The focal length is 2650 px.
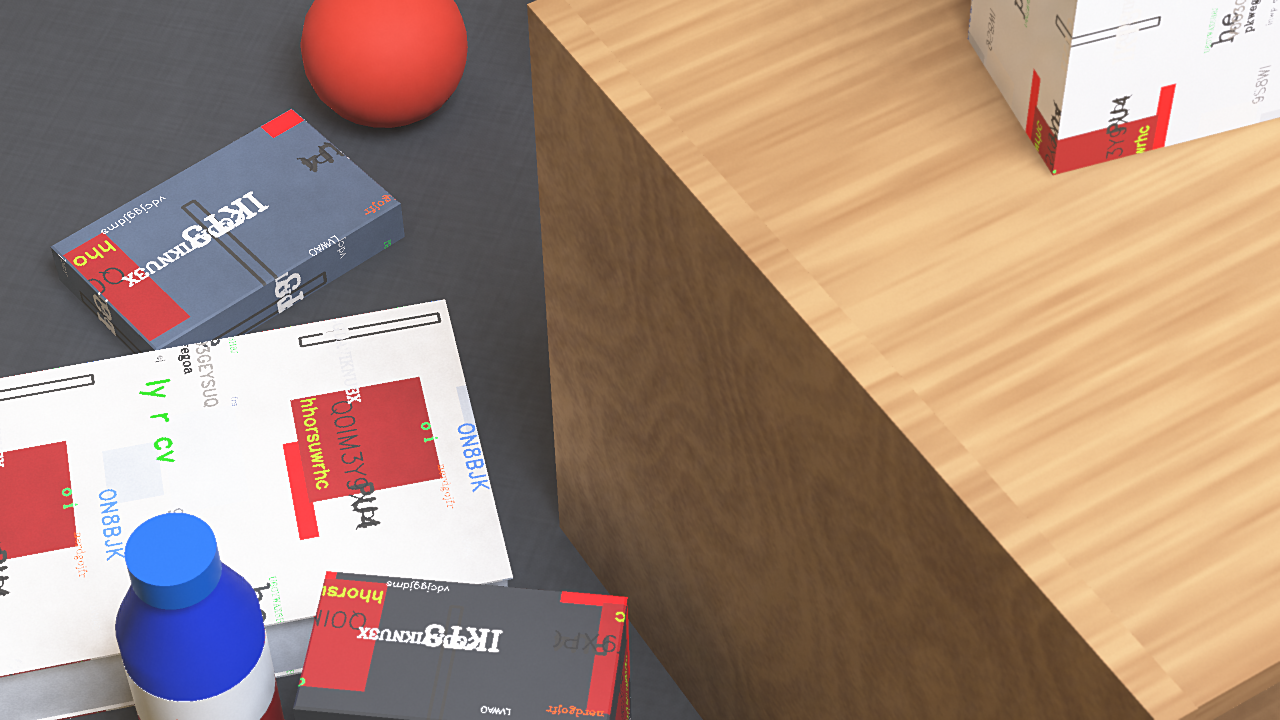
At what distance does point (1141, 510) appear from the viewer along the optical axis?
695 millimetres

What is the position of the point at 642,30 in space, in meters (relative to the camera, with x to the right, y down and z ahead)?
(0.001, -0.102, 0.820)

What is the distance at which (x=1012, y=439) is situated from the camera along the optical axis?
0.71 metres

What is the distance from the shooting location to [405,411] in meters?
1.03

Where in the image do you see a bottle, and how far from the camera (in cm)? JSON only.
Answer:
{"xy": [192, 628], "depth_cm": 87.1}

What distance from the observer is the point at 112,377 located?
103.9cm

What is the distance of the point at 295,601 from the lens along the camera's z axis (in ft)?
3.17

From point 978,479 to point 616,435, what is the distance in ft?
0.80

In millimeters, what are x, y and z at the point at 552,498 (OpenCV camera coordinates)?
(-34, 54, 1040)

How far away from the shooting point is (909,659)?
0.77 meters

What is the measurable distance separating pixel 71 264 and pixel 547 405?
0.681 ft

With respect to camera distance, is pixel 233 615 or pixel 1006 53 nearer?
pixel 1006 53

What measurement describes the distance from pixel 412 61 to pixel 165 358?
0.18 m

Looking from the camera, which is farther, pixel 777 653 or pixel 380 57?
pixel 380 57

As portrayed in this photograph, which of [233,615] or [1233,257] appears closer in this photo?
[1233,257]

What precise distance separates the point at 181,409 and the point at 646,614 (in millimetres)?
201

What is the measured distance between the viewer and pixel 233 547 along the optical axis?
0.98 m

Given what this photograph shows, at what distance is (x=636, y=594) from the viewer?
3.214 feet
